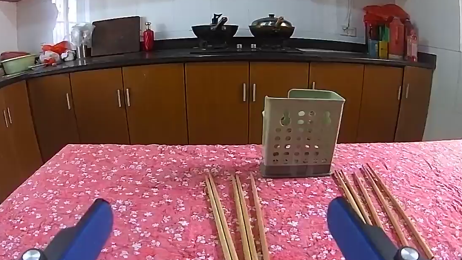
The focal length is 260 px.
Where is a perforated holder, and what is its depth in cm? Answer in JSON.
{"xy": [301, 125], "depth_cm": 40.9}
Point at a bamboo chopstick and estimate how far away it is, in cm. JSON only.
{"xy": [254, 189], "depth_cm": 40.3}
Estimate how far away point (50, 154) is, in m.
1.618
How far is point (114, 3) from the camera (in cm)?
183.0
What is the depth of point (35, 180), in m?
0.406
